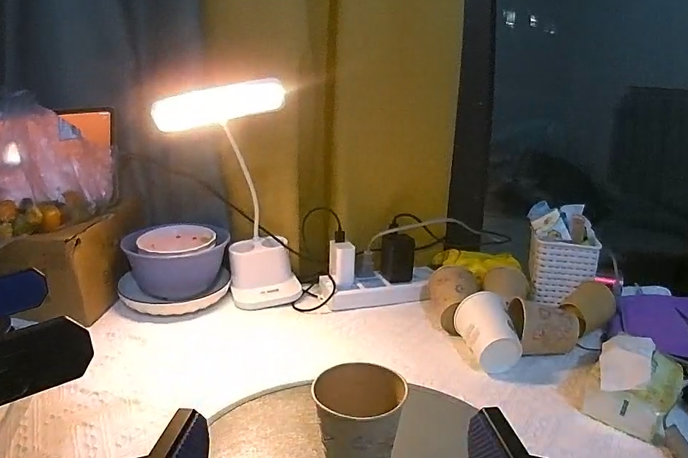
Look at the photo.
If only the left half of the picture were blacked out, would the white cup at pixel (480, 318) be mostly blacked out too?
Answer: no
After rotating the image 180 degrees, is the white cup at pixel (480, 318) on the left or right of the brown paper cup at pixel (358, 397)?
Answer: left
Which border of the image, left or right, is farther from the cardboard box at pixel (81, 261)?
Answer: right
